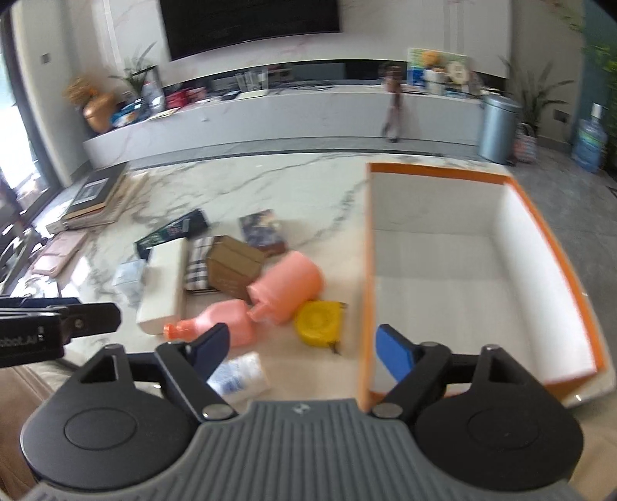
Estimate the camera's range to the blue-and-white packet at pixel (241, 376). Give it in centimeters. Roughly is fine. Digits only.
26
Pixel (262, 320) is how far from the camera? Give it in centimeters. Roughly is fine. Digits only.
34
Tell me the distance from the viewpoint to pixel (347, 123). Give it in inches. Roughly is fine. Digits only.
65
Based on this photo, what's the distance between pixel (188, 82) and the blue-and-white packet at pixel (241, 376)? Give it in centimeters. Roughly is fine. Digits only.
224
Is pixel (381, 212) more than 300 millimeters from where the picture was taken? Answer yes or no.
yes
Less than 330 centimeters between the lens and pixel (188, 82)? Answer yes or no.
yes
